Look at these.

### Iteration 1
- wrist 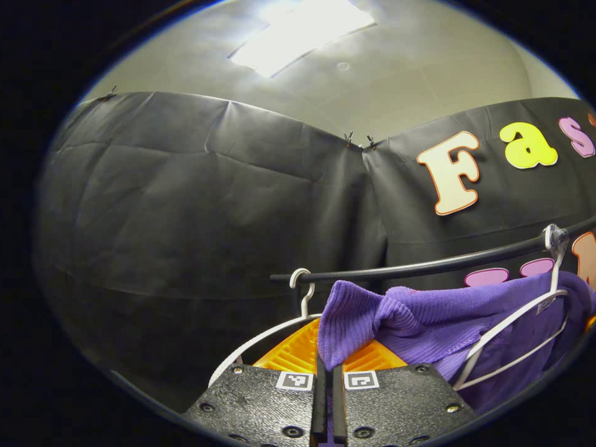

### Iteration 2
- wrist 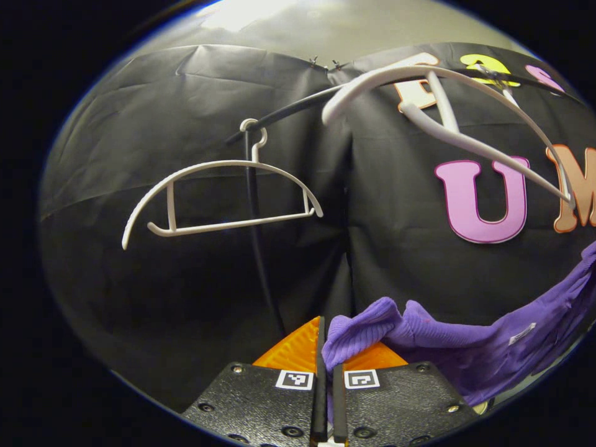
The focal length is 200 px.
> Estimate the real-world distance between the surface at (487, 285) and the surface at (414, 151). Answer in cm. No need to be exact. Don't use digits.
Fifty-four centimetres
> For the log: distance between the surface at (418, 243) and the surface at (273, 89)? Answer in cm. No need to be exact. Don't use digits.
Seventy-four centimetres
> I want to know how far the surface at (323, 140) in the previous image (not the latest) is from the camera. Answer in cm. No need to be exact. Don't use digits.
Seventy-five centimetres
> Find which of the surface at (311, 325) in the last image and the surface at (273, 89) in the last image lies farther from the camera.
The surface at (273, 89) in the last image
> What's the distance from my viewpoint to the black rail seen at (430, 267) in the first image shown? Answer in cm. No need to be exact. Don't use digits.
Seventeen centimetres
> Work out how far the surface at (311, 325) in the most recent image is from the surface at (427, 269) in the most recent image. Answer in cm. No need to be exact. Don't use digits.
Fifty-five centimetres
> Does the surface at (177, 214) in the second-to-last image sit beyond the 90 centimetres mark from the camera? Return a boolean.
False
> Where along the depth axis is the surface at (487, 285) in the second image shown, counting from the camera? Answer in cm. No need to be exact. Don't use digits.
Thirty-four centimetres
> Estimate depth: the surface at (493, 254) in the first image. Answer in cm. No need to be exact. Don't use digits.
Twelve centimetres
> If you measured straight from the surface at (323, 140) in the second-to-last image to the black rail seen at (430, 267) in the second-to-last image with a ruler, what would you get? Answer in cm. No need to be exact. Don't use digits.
Seventy-three centimetres
